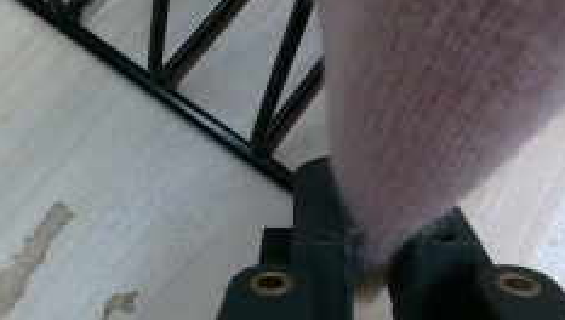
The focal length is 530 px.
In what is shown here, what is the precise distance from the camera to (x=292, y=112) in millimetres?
136

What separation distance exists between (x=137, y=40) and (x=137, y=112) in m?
0.02

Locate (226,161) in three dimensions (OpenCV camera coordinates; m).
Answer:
(-0.014, 0.000, 0.136)

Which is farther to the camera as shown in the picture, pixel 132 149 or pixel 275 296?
pixel 132 149

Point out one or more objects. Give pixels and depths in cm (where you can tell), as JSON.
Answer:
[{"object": "cloth", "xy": [481, 23]}, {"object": "rack", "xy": [166, 10], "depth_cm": 12.0}]

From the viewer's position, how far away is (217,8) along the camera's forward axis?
5.68 inches

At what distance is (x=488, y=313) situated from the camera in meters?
0.07

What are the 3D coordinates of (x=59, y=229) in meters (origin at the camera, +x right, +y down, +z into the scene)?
(-0.055, 0.017, 0.133)

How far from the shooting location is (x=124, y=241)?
0.13 meters

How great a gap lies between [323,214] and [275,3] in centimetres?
8.2

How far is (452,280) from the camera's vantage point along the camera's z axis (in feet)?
0.25

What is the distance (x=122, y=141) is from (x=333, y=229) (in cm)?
7.7

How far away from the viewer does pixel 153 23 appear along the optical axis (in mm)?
122

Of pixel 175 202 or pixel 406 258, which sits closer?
pixel 406 258

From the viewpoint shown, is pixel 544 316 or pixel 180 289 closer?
pixel 544 316

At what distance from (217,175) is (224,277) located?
2.5 centimetres

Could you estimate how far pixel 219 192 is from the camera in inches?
5.28

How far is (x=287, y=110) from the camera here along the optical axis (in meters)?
0.14
